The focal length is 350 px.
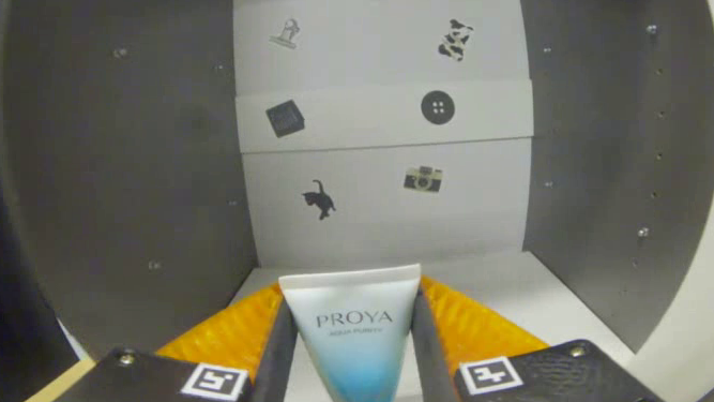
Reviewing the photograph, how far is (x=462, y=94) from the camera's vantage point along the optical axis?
0.374 ft

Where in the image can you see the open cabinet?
(121, 97)

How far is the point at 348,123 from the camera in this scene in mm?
118

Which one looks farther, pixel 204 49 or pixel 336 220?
pixel 336 220

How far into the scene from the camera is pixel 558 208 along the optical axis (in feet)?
0.34

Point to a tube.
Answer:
(354,348)

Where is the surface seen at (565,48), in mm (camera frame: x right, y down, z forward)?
(65, -50, 84)

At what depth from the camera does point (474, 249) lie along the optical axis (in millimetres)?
131

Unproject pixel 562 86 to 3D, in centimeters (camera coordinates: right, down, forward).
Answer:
(6.6, -3.9, 9.2)

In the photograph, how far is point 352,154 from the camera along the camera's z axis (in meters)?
0.12

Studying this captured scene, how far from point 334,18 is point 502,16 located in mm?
63

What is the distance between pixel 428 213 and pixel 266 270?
0.221 ft

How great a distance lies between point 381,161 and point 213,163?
2.24 inches

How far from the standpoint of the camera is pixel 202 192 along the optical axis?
97mm

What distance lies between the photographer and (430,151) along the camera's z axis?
120 mm

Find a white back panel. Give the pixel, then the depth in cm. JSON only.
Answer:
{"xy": [383, 64], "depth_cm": 11.2}

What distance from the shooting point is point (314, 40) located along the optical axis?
11.0cm

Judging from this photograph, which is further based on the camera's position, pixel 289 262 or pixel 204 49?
pixel 289 262

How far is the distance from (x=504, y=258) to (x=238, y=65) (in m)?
0.13
